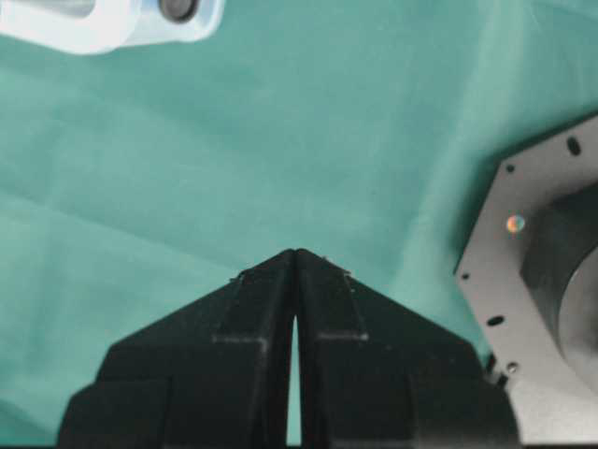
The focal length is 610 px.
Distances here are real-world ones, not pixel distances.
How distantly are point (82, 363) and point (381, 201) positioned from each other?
0.774 feet

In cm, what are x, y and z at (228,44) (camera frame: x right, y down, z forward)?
(-3.6, -10.3, 33.1)

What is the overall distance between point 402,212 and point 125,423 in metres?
0.29

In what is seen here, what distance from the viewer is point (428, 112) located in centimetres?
33.2

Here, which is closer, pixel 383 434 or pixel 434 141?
pixel 383 434

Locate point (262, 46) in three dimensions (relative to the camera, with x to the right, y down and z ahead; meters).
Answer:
(-0.018, -0.101, 0.330)

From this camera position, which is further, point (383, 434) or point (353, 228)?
point (353, 228)

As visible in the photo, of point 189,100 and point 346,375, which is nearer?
point 346,375

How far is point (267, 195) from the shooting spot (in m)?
0.36

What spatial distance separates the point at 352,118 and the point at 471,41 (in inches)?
2.88

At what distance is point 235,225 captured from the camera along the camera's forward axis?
0.37 metres

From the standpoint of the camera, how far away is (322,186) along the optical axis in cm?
35.4

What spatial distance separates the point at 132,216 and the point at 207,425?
311mm

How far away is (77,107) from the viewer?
13.88 inches

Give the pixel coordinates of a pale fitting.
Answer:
(113, 19)

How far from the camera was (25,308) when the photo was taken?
40.4 centimetres

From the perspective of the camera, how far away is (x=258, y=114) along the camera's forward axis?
1.127ft

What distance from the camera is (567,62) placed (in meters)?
0.31
